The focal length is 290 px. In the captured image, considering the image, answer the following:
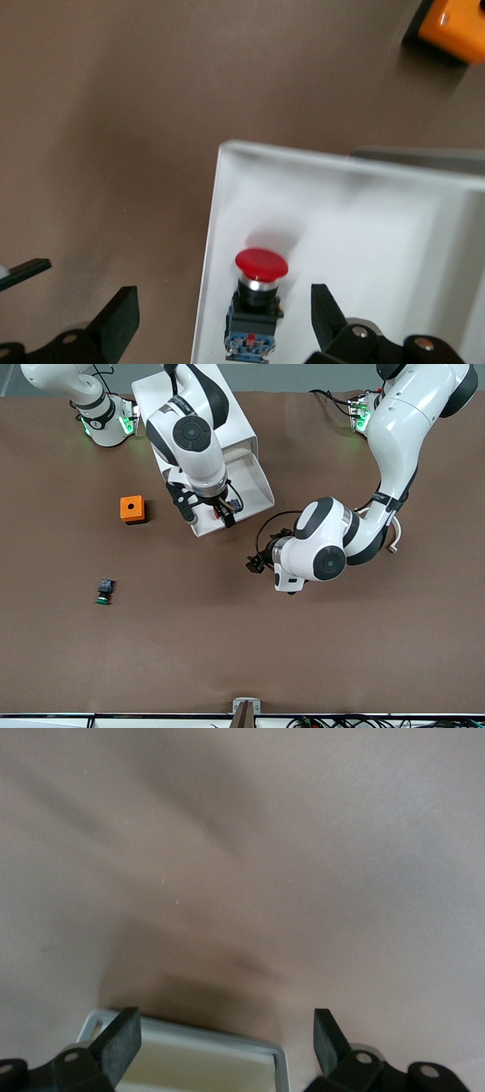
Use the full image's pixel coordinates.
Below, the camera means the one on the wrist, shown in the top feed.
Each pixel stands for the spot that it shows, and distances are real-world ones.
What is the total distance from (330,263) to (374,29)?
0.932 feet

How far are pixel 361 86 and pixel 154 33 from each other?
0.253 metres

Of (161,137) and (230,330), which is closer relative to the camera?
(230,330)

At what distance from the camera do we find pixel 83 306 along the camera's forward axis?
1.315 feet

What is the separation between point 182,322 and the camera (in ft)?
1.346

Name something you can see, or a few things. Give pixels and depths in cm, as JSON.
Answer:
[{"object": "tray", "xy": [356, 227], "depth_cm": 21.9}, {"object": "red button", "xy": [256, 299], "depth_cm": 20.9}]

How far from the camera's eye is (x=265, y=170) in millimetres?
208

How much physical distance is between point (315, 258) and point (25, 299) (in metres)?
0.403

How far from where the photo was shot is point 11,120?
1.151 feet

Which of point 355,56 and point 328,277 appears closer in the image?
point 328,277

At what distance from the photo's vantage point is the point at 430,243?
0.221 metres

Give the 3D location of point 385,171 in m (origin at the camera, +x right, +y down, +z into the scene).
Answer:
(0.092, -0.008, 0.190)

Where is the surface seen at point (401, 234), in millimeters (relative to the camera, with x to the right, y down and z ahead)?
(119, 39, 220)

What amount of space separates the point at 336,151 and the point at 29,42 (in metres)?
0.385

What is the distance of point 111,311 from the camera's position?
12.3 centimetres

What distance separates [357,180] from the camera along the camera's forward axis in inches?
8.25

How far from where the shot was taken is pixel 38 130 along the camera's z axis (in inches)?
13.94
